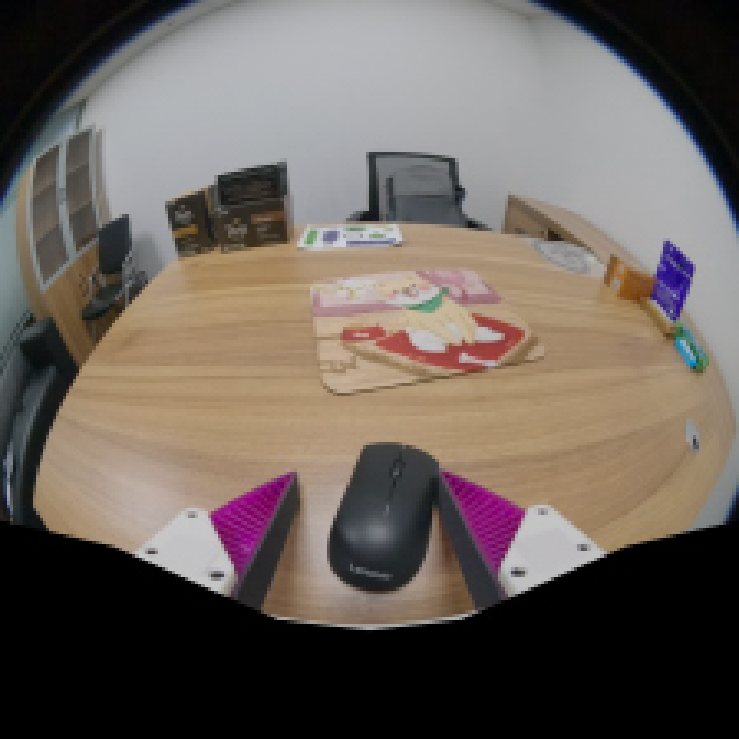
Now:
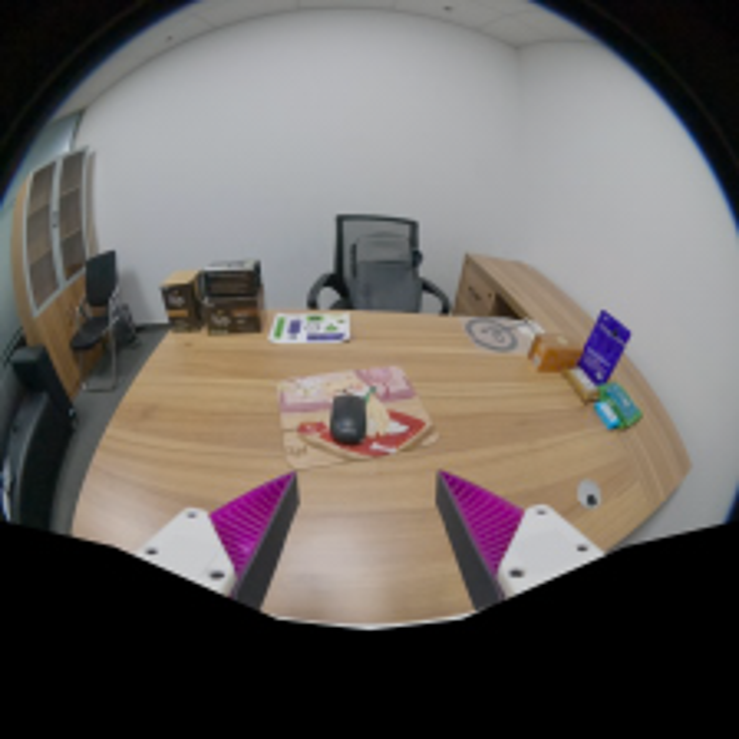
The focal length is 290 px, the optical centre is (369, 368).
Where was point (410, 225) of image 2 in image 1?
[449, 163]
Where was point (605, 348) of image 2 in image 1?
[674, 280]
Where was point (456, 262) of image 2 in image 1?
[498, 207]
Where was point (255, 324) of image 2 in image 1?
[281, 233]
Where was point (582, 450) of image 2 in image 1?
[678, 385]
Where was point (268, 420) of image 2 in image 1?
[295, 329]
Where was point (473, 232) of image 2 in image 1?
[512, 177]
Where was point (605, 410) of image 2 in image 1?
[684, 347]
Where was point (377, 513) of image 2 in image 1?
[485, 461]
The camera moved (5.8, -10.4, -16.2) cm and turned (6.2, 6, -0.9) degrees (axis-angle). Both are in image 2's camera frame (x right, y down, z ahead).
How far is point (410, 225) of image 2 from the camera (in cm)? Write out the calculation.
Same point in image 1: (449, 163)
Lens distortion: too large to triangulate
Estimated depth ≈ 136.8 cm
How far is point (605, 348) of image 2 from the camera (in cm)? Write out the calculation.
Same point in image 1: (674, 280)
Lens distortion: too large to triangulate
Estimated depth ≈ 59.6 cm
